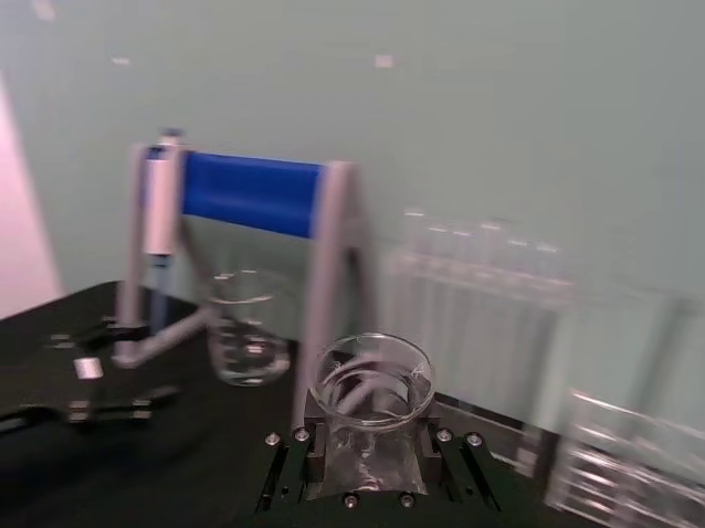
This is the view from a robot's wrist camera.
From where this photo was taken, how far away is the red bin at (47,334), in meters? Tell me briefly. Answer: I don't see a red bin.
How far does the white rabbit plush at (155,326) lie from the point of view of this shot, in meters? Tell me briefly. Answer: This image doesn't seem to have a white rabbit plush in it.
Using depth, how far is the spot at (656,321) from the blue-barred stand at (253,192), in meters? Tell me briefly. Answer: I get 0.384m.
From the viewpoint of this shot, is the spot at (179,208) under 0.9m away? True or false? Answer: True.
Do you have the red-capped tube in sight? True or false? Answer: False.
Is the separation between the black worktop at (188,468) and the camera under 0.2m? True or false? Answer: False.
